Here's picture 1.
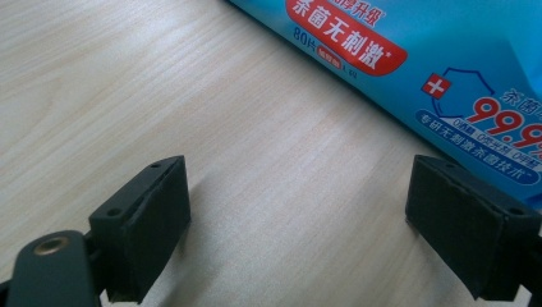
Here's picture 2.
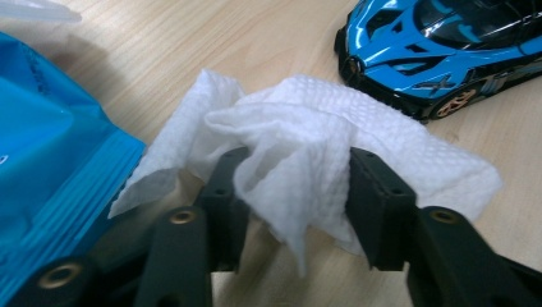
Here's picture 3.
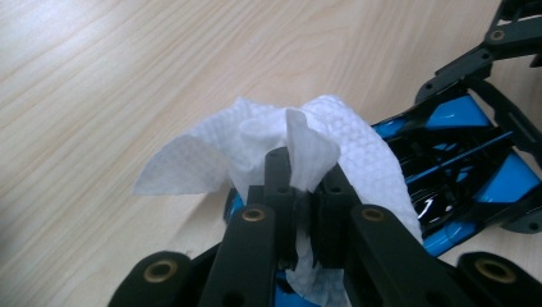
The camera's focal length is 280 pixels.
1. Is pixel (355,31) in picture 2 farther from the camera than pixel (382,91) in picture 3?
no
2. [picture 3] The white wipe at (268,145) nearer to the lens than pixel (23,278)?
yes
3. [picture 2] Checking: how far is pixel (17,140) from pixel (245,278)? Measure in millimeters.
roughly 81 mm
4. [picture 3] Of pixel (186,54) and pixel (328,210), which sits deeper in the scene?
pixel (186,54)
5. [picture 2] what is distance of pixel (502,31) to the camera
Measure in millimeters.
roughly 113 mm
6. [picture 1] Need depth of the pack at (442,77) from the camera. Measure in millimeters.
roughly 90 mm
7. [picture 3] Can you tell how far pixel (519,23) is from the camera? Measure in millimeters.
roughly 129 mm
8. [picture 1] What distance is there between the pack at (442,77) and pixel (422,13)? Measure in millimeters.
roughly 22 mm
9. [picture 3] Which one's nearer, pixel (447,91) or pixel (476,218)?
pixel (476,218)
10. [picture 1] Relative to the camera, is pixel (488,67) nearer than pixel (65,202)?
yes
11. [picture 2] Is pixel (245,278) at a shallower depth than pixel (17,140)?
no
